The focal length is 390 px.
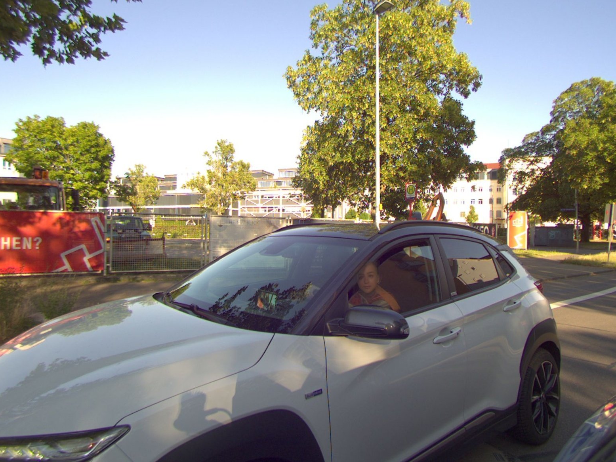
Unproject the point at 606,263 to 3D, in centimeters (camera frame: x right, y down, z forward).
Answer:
(1364, 142, 1903)

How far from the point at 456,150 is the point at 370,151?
12.4ft

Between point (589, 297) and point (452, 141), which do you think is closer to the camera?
point (589, 297)

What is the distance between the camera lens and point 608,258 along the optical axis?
789 inches

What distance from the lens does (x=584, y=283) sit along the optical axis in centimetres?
1255

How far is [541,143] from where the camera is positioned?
40.1 m

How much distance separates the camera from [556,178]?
40039 mm

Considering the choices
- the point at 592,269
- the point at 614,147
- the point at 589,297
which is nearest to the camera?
the point at 589,297

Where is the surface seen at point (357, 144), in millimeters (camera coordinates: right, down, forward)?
(2125, -3604, 17151)

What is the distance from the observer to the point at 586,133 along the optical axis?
2136 cm

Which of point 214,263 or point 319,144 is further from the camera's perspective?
point 319,144

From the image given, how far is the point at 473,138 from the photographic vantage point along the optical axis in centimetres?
1597

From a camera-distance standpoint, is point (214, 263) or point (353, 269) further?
point (353, 269)

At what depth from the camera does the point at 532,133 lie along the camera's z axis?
133ft

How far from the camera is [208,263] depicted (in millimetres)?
2893

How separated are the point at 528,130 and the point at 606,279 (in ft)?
106

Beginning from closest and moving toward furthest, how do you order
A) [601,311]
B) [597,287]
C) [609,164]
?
1. [601,311]
2. [597,287]
3. [609,164]

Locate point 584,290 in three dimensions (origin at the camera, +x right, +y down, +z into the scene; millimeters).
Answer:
(7237, 1502, 10899)

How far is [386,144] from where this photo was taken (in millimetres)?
18572

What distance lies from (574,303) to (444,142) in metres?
8.78

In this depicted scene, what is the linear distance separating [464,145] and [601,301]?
1072 cm

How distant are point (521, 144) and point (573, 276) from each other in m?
31.0

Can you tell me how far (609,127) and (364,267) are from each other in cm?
2305
